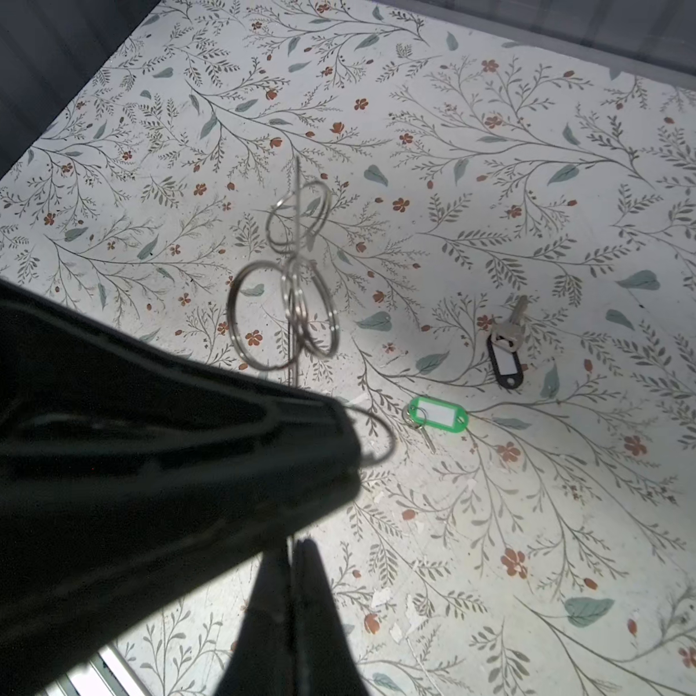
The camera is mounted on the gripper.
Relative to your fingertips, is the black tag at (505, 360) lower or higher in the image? In the image, the black tag at (505, 360) appears higher than the fingertips.
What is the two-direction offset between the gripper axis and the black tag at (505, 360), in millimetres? It's 188 mm right and 81 mm down in the gripper's frame.
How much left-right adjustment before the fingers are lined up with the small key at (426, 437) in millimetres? 117 mm right, more or less.
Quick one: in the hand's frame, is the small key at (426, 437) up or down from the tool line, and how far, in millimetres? For the arm to point straight at the small key at (426, 437), its up/down shift in the end effector's frame is 133 mm down.
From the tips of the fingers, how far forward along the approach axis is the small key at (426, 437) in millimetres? About 199 mm, forward only.
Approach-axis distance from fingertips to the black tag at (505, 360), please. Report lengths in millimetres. Approx. 230 mm.
